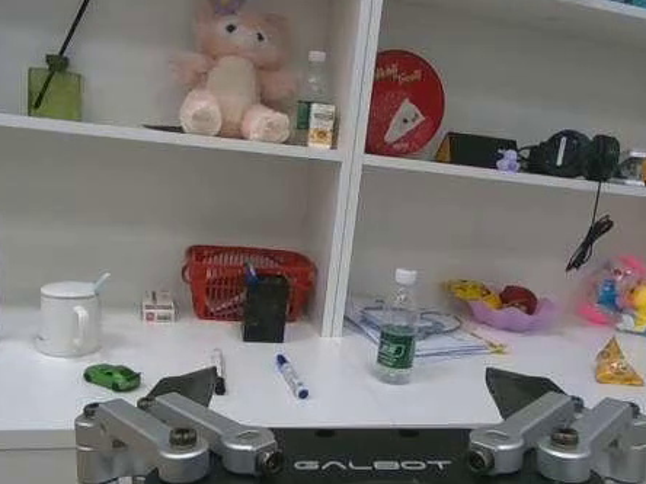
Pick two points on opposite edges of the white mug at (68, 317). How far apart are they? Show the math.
Actual size ≈ 11.1 cm
Edge pixels: (68, 282), (68, 356)
Size in the image = 356 - 282 = 74 px
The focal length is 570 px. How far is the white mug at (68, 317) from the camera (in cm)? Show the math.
Distance from the camera = focal length * actual size / size in the image = 570 * 11.1 / 74 = 85.5 cm
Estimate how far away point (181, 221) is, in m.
1.197
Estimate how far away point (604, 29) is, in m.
1.227
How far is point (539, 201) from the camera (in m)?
1.394
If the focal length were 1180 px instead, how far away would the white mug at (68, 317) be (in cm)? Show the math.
Distance from the camera = focal length * actual size / size in the image = 1180 * 11.1 / 74 = 177.0 cm
